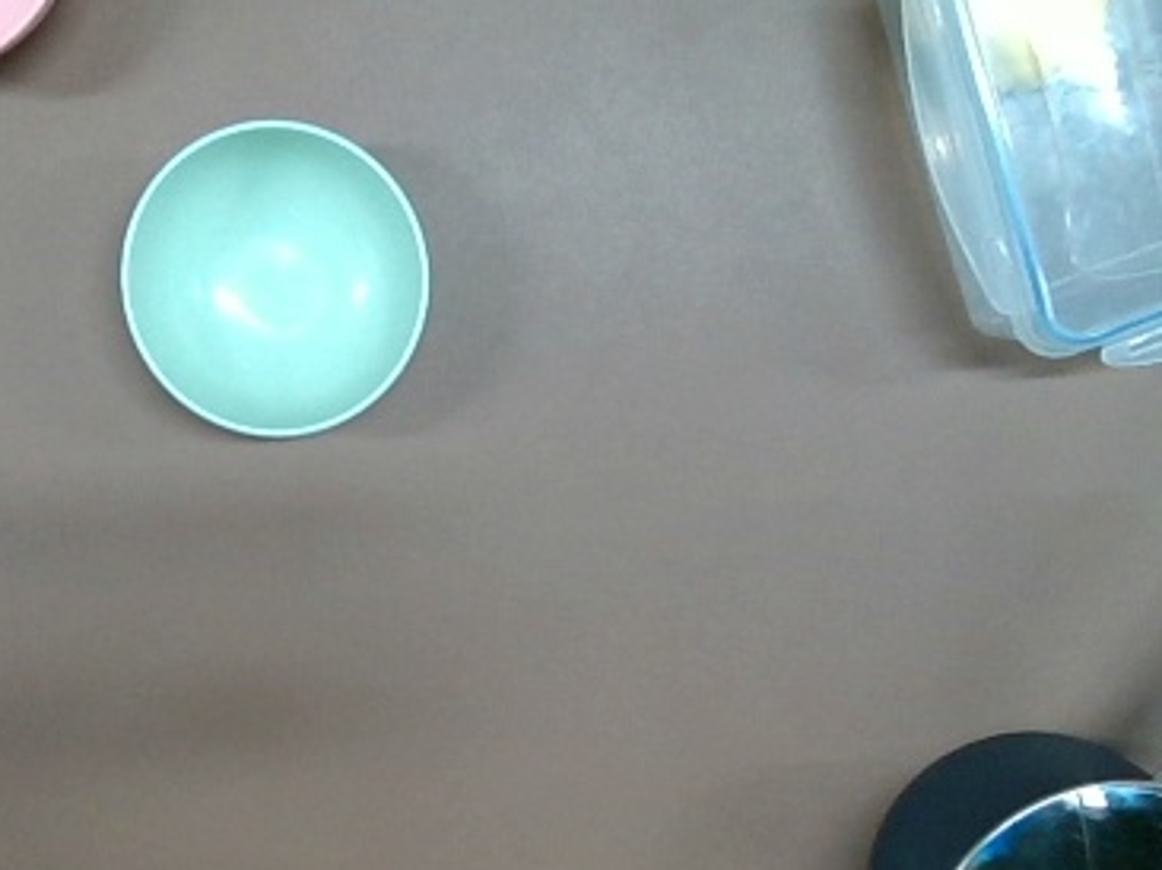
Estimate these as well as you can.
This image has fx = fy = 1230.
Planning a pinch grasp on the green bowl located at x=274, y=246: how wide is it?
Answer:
13.6 cm
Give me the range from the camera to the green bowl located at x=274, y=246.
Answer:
57.7 cm
